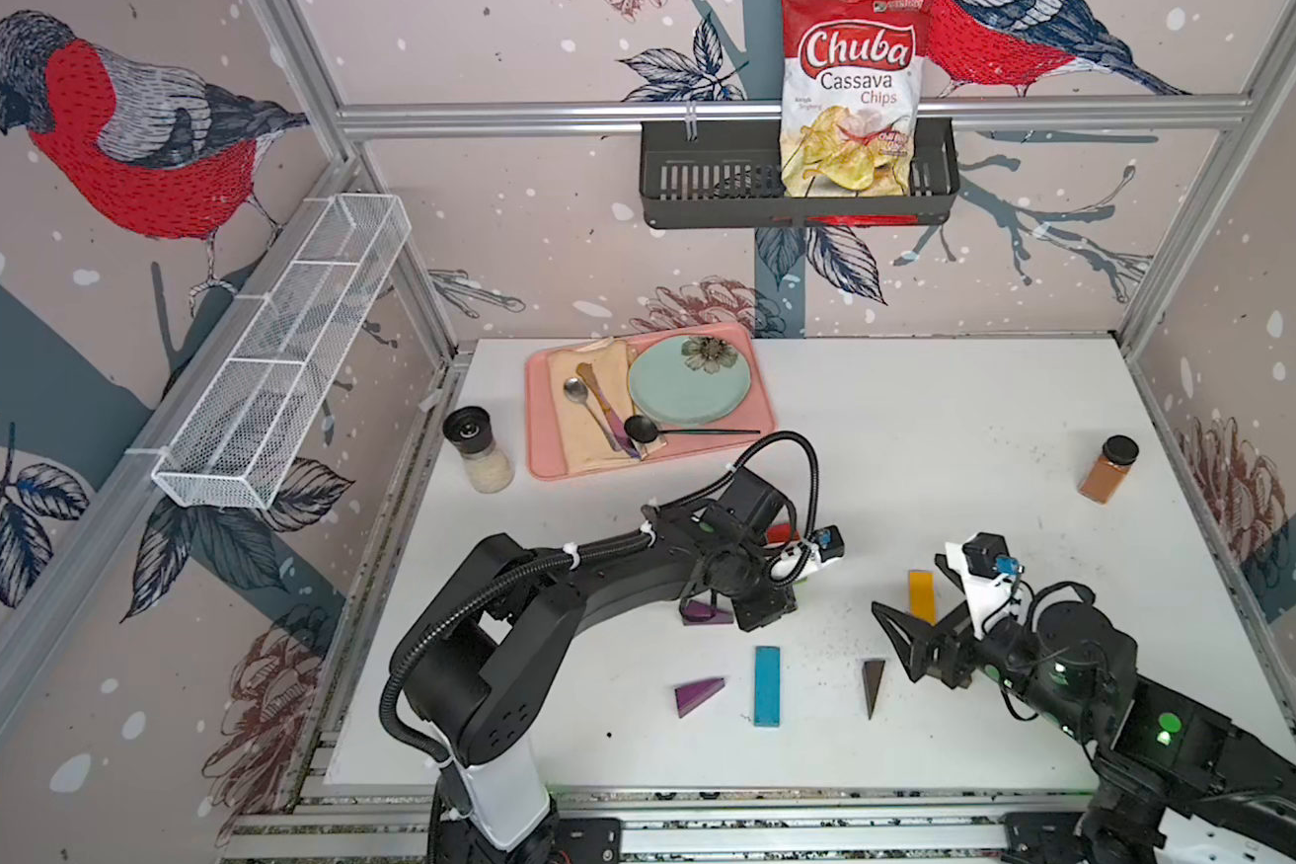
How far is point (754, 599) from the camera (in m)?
0.81
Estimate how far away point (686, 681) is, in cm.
86.5
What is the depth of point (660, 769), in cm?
83.2
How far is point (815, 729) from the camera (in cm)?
84.9
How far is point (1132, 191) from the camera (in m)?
1.05
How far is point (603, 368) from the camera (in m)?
1.19
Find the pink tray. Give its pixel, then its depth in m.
(620, 396), 1.138 m
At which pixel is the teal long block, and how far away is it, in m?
(766, 659), 0.877 m
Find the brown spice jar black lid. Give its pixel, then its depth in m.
(1100, 483), 0.991 m
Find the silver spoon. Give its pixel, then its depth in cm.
(576, 387), 114.5 cm
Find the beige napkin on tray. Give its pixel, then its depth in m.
(586, 450), 1.078 m
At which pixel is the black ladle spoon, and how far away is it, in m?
(639, 430), 1.088 m
